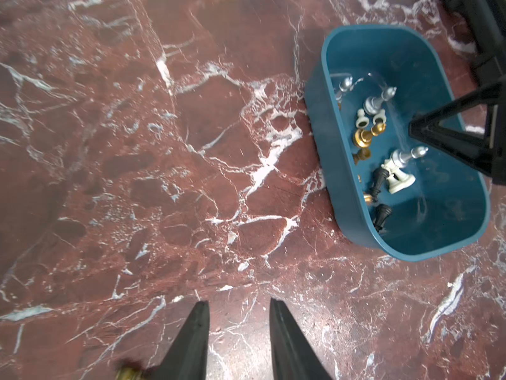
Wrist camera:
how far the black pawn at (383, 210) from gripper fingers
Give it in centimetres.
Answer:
25.1 cm.
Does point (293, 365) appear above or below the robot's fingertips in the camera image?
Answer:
Below.
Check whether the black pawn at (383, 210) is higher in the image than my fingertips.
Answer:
Yes.
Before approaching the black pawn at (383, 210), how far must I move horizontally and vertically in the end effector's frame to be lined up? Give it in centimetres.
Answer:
Right by 18.2 cm and down by 5.5 cm.
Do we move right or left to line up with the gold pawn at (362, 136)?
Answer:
Right.
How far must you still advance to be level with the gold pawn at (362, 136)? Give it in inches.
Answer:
8.5 in.
